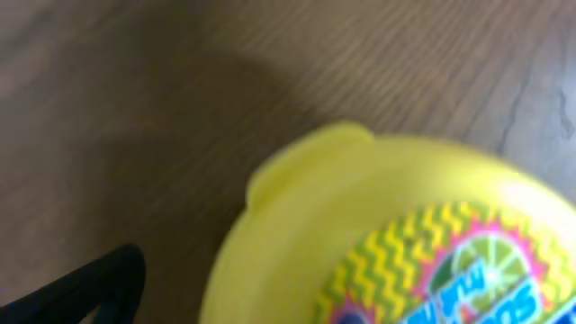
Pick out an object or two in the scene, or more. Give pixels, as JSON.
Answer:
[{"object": "yellow round tub", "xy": [405, 234]}]

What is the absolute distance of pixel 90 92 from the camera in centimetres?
12.4

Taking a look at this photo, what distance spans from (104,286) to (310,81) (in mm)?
108

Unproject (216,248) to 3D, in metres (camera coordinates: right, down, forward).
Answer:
(-0.028, 0.035, 0.117)

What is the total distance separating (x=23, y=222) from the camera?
0.366 feet

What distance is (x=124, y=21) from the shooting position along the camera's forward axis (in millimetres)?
132

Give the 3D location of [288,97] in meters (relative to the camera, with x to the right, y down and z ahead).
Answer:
(0.001, -0.028, 0.132)

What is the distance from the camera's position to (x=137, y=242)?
0.375 ft

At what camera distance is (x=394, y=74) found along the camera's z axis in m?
0.140

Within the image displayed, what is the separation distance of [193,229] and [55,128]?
0.071 meters

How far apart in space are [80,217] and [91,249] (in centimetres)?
1.4

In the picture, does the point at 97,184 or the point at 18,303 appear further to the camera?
the point at 97,184

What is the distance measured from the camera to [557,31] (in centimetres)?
15.4

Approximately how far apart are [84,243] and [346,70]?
0.133 metres

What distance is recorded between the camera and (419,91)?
5.47 inches

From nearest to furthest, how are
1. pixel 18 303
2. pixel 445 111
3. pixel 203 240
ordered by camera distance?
pixel 18 303, pixel 203 240, pixel 445 111

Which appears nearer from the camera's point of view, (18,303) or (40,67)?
(18,303)

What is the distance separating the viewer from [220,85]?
130 millimetres
